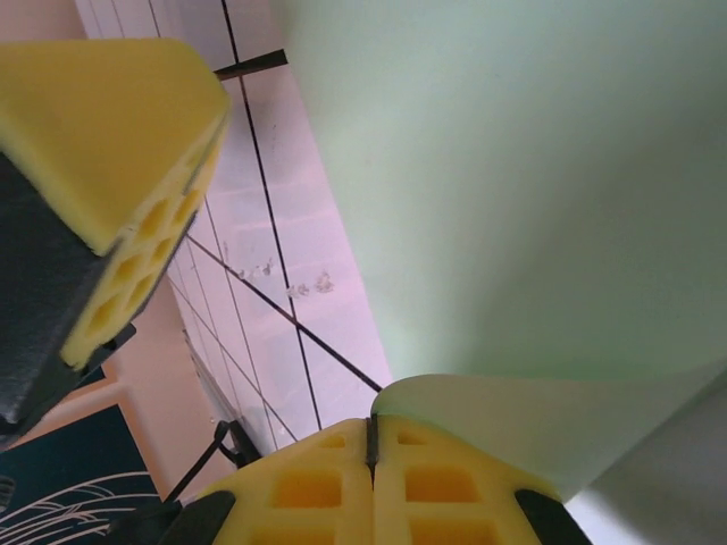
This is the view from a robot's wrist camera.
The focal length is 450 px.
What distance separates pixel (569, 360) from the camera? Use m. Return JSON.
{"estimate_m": 0.076}

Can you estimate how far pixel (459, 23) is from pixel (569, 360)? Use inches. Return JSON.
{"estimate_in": 2.3}

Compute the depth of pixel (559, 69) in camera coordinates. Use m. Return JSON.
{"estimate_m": 0.060}

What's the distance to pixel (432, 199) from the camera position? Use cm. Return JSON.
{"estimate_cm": 9.2}

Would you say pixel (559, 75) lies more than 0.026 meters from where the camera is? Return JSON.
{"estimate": true}

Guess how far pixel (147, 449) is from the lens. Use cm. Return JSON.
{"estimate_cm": 65.3}

